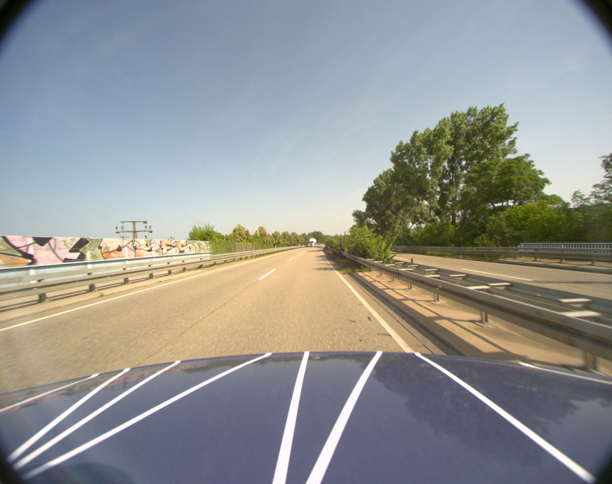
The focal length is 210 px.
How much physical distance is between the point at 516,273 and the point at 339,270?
9.28 meters

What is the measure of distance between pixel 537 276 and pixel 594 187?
16555 mm

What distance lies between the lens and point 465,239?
25.6 m

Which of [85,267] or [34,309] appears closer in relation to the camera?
[34,309]

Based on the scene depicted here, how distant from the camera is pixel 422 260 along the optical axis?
20500mm

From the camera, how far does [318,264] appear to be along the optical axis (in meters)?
17.4

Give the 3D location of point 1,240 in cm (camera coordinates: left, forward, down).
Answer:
(1025, 721, -13)

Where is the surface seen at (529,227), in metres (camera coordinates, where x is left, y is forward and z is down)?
(-17.93, 17.36, -1.35)

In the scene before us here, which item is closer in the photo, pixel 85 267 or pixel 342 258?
pixel 85 267

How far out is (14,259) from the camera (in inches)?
293

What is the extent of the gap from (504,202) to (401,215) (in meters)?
42.7

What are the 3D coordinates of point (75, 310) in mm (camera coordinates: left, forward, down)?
(6230, 5789, 1787)

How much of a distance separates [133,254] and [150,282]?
4117 mm

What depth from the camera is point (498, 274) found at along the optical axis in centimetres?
1117

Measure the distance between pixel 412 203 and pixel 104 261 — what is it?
128 feet

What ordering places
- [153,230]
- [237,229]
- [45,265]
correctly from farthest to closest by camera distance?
[237,229]
[153,230]
[45,265]

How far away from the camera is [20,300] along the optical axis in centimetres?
527

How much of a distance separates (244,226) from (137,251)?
52668mm

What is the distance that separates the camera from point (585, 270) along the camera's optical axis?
10343mm

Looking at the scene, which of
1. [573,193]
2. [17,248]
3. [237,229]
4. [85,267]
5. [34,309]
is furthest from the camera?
[237,229]

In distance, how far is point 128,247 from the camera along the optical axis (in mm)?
12114

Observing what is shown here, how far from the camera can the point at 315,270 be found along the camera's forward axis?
13618mm

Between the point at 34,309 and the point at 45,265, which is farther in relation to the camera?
the point at 45,265
